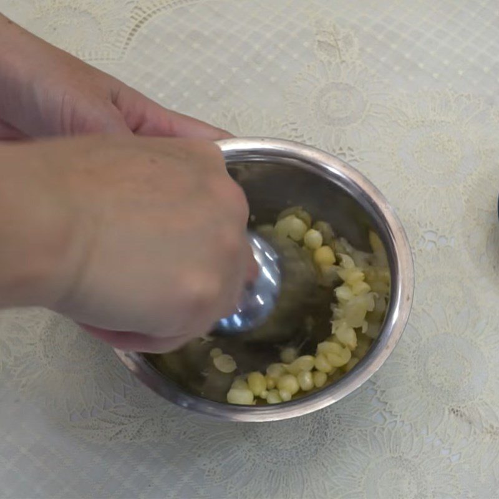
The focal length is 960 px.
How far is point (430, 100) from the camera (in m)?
0.650
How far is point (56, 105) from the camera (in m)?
0.524
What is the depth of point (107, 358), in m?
0.589
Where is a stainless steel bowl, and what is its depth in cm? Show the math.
Pixel: (348, 218)
Opposite edges: (258, 420), (335, 158)
Size in pixels = sqrt((335 - 258)^2 + (420 - 158)^2) = 273 px
Actual size: about 16.0 cm
Depth = focal length * actual size / size in pixels = 960 * 16.0 / 273 = 56.3 cm
